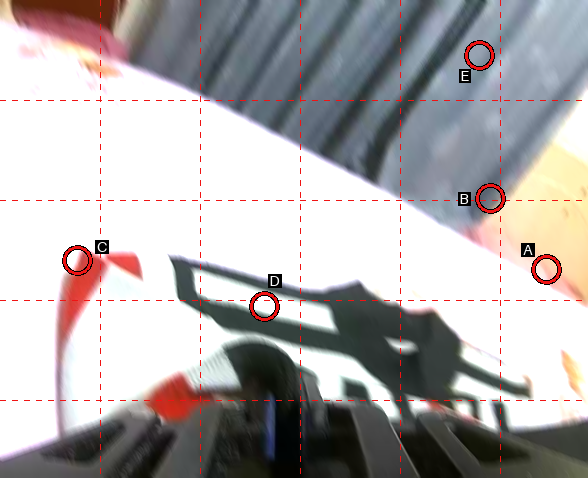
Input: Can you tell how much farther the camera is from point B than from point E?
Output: 1.0 feet
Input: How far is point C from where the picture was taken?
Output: 0.6 feet
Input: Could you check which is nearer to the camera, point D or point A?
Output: Point D
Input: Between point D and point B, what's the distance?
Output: 5.3 feet
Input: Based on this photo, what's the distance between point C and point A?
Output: 7.4 feet
